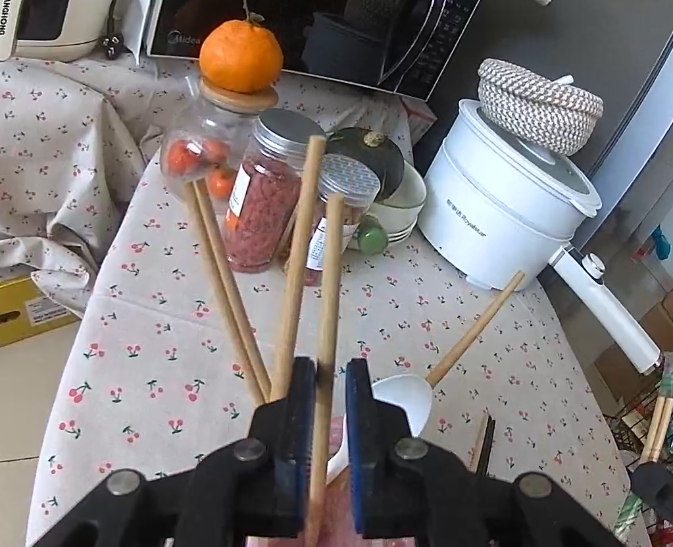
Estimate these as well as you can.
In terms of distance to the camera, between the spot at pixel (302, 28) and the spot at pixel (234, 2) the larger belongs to the spot at pixel (302, 28).
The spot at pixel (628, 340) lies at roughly forty-one centimetres from the camera.
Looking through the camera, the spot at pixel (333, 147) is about forty-three centimetres away.
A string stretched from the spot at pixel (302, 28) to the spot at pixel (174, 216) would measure twenty-eight centimetres.
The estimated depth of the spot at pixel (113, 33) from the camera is forty centimetres.
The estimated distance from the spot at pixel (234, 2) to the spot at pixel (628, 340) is sixty-three centimetres.
